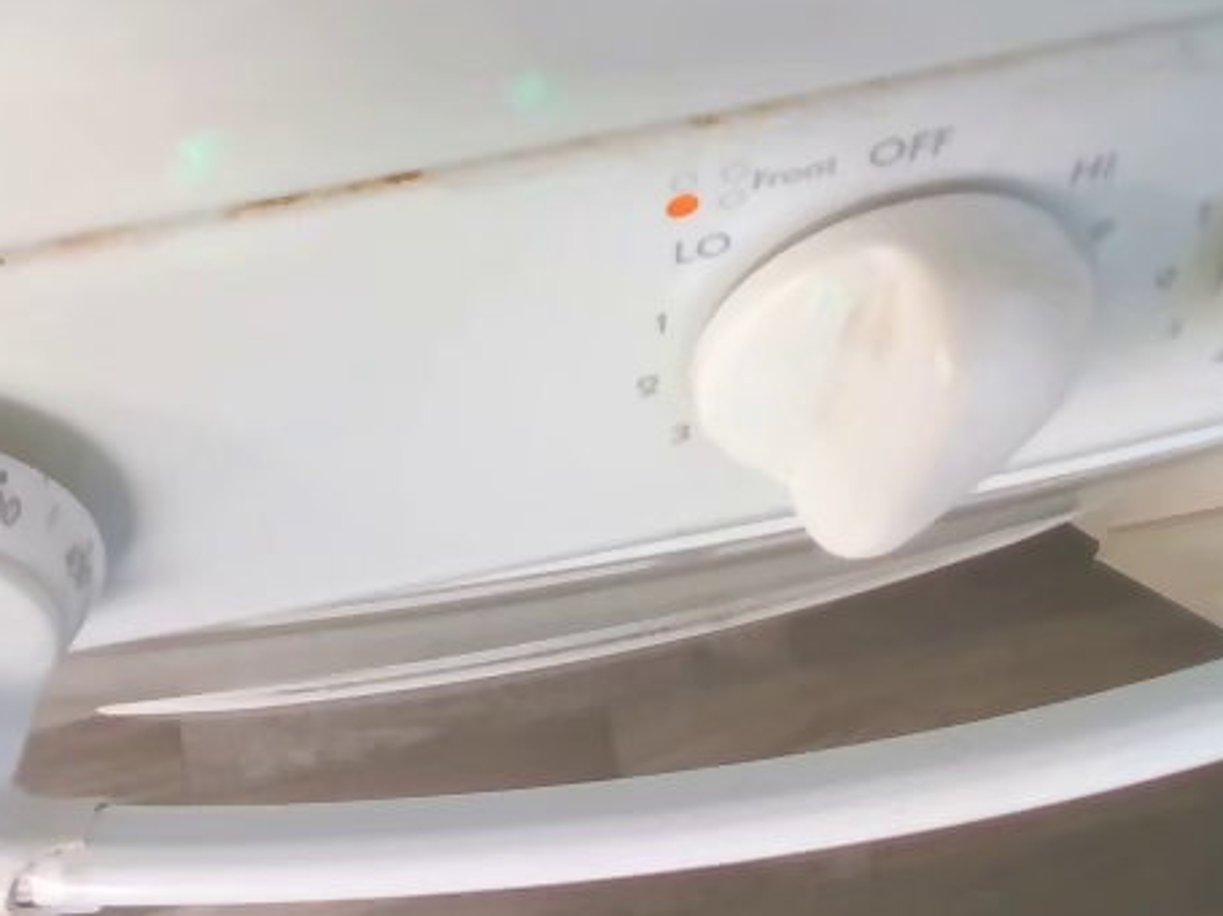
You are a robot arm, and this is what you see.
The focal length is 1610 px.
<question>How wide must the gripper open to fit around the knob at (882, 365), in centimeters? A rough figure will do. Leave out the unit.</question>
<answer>5</answer>
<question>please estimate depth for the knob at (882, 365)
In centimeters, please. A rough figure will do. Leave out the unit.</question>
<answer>19</answer>
